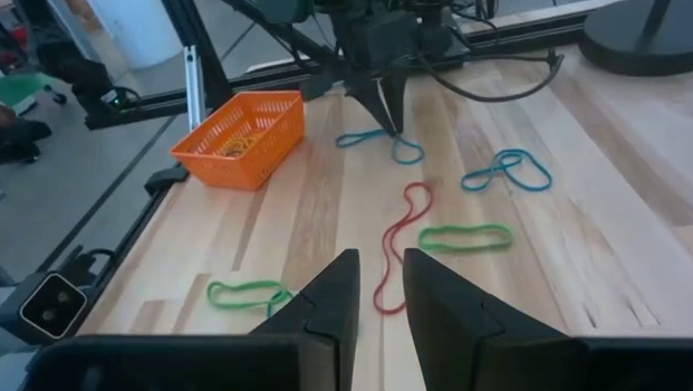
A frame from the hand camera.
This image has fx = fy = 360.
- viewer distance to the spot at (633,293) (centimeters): 24
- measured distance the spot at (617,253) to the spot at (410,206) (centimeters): 17
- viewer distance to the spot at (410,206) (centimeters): 35
